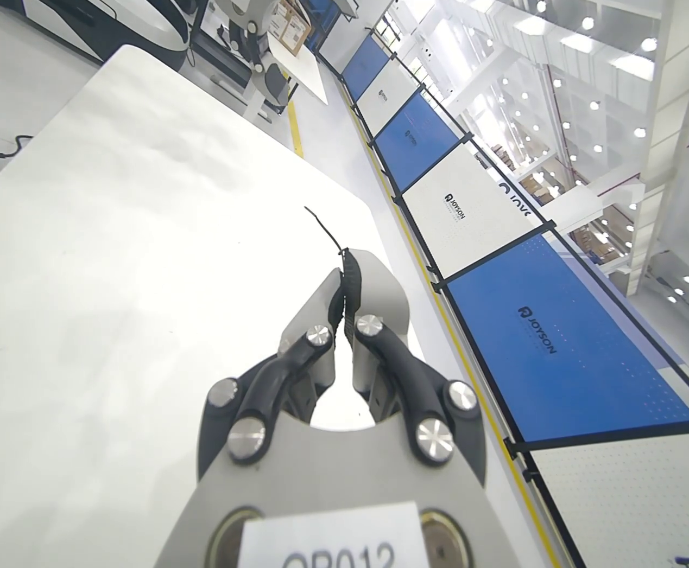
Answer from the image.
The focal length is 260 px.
Which is further into the scene, the surface at x=349, y=70 or the surface at x=538, y=284?
the surface at x=349, y=70
Which is further into the scene, the surface at x=485, y=160 or the surface at x=537, y=160?
the surface at x=537, y=160
Which is further into the scene, the surface at x=542, y=16 or the surface at x=614, y=455?
the surface at x=542, y=16
What's the depth of the surface at x=189, y=333 in this frame (metres)?
0.23m
